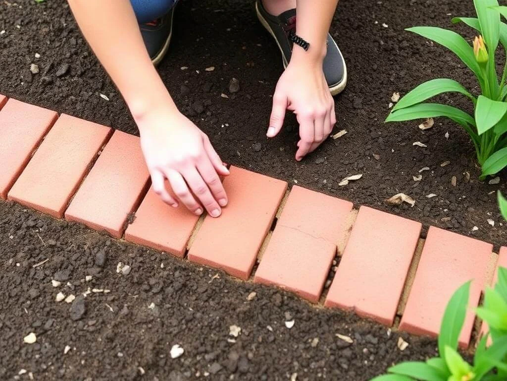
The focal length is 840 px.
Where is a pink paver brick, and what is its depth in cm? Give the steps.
Position in the image: (444, 281)
Edge pixels: (421, 334), (465, 237)
Size in pixels = sqrt((465 - 421)^2 + (334 - 237)^2) = 107 px
True size: about 16.4 cm
Depth = focal length * true size / size in pixels = 840 * 16.4 / 107 = 128.7 cm
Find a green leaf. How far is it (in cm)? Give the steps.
Position in the image: (436, 112)
Edge pixels: (391, 112), (474, 123)
Size in pixels = sqrt((474 - 391)^2 + (123 - 112)^2) = 84 px
True size: about 13.7 cm
Depth = focal length * true size / size in pixels = 840 * 13.7 / 84 = 137.0 cm
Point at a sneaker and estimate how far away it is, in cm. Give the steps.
Position in the image: (157, 36)
Edge pixels: (153, 64), (173, 6)
Size in pixels = sqrt((173 - 153)^2 + (64 - 6)^2) = 61 px
True size: about 11.5 cm
Depth = focal length * true size / size in pixels = 840 * 11.5 / 61 = 158.4 cm
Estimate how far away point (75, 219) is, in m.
1.39
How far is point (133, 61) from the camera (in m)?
1.33
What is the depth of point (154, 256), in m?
1.35
